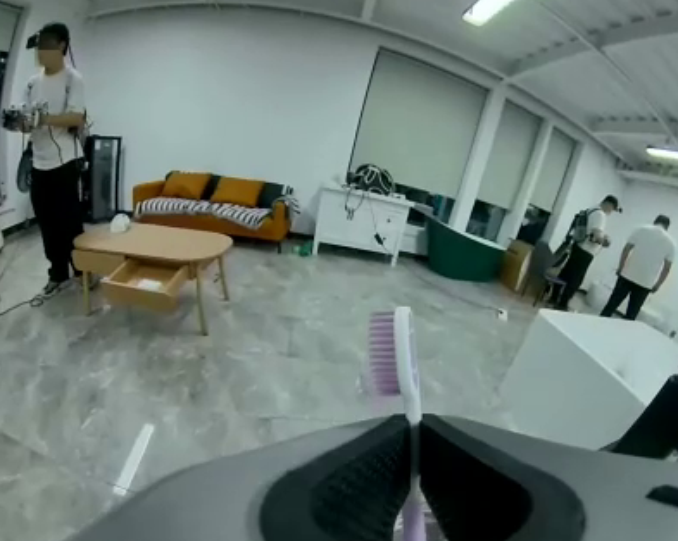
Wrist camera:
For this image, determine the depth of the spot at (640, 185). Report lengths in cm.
253 cm

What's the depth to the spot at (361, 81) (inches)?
107 in

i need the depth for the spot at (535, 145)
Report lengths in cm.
296 cm

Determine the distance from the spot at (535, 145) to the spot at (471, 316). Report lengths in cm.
297 cm

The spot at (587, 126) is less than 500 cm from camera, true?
Yes

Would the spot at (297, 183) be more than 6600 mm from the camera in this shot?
No

